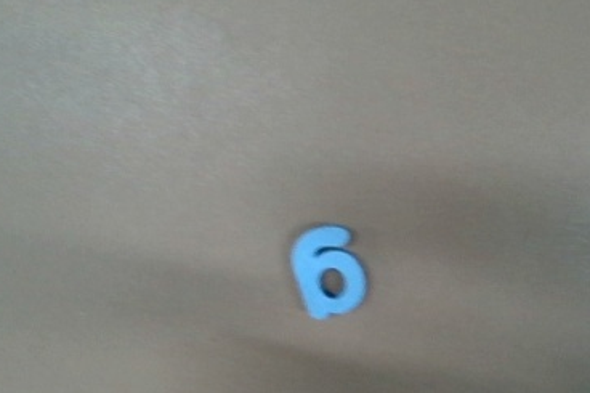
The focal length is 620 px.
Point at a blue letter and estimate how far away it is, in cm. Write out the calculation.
Pixel: (319, 252)
Opposite edges: (312, 228), (344, 314)
Apparent span = sqrt((344 - 312)**2 + (314 - 228)**2) = 92 px
Real span ~ 3.4 cm
Distance from the camera = focal length * real span / apparent span = 620 * 3.4 / 92 = 22.9 cm
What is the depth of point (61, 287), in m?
0.24
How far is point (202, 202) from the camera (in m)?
0.24
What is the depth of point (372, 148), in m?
0.23
